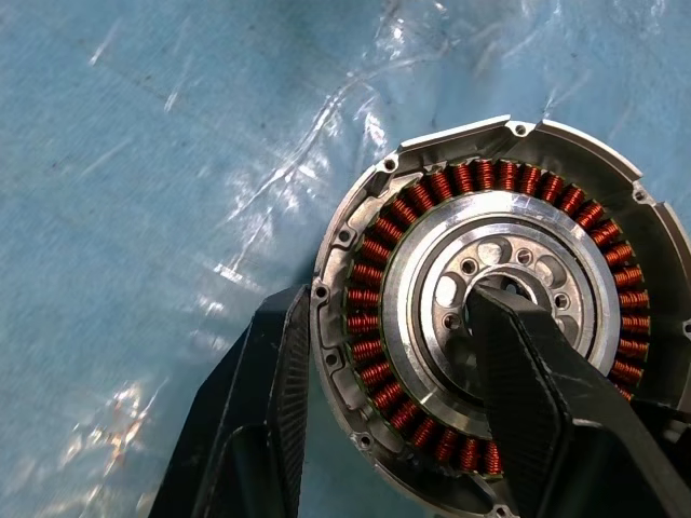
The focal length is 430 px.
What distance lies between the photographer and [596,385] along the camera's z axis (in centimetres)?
6.4

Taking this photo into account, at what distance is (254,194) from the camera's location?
120 mm

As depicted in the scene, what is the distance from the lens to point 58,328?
0.10 m

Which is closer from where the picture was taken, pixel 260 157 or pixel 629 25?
pixel 260 157

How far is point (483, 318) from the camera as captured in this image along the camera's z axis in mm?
97

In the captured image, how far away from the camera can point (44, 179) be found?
104mm

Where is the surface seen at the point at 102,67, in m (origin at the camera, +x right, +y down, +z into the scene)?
(-0.066, -0.053, 0.114)

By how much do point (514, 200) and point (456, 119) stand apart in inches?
2.04

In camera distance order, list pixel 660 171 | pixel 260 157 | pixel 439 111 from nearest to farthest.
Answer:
pixel 260 157 < pixel 439 111 < pixel 660 171

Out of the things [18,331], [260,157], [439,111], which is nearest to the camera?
[18,331]

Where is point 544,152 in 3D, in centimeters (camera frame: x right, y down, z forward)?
(5.3, -2.9, 11.2)

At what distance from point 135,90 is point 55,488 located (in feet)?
0.33

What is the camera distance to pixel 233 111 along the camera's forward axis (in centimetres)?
12.3

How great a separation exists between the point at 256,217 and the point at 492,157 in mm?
67

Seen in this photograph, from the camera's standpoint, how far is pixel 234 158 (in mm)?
121

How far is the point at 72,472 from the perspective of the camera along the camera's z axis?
9.6 centimetres

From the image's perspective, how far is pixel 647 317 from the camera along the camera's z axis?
0.363ft

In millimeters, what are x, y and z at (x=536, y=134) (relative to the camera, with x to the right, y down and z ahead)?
(49, -33, 109)

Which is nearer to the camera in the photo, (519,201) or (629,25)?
(519,201)

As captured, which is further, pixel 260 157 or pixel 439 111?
pixel 439 111

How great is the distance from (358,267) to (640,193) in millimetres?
74

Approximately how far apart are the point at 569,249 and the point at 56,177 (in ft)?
0.43

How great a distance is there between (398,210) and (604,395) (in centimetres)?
6.1
